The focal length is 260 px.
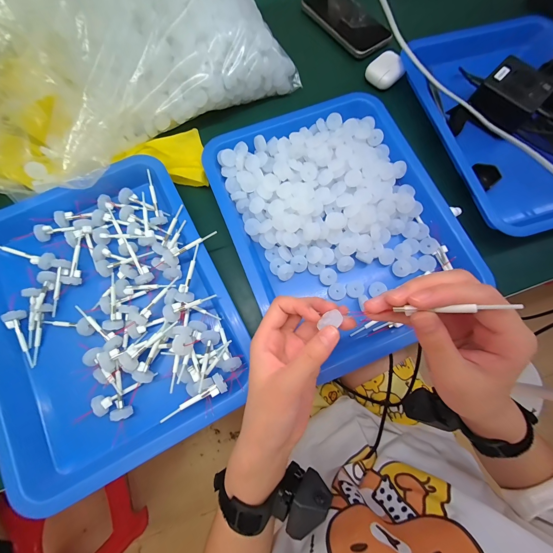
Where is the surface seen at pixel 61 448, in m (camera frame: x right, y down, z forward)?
(-0.232, 0.186, 0.282)

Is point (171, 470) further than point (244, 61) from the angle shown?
Yes

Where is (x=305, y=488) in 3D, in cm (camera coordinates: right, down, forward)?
(2.5, 18.7, 23.1)

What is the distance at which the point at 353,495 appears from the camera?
29.7 cm

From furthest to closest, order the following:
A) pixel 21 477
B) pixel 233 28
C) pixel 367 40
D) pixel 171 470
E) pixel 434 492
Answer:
1. pixel 171 470
2. pixel 367 40
3. pixel 233 28
4. pixel 434 492
5. pixel 21 477

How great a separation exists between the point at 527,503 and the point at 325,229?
34.8 cm

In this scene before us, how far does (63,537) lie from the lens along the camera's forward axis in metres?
0.86

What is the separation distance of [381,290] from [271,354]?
175 millimetres

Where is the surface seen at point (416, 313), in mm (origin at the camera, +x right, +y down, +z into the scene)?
(89, 23, 165)

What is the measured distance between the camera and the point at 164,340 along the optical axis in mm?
297

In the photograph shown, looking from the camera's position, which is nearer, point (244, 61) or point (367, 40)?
point (244, 61)

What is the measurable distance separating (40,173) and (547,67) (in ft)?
2.31

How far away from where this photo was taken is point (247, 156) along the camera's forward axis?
1.143 feet

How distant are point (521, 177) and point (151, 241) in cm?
51.1

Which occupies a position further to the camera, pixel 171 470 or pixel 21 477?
pixel 171 470

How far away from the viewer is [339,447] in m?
0.40

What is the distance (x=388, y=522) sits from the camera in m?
0.28

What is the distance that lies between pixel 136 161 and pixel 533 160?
1.695 feet

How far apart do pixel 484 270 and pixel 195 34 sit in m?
0.45

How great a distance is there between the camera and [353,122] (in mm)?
351

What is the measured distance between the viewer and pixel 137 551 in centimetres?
87.1

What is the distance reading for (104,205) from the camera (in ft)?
1.10

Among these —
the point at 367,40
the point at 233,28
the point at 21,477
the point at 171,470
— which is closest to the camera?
the point at 21,477
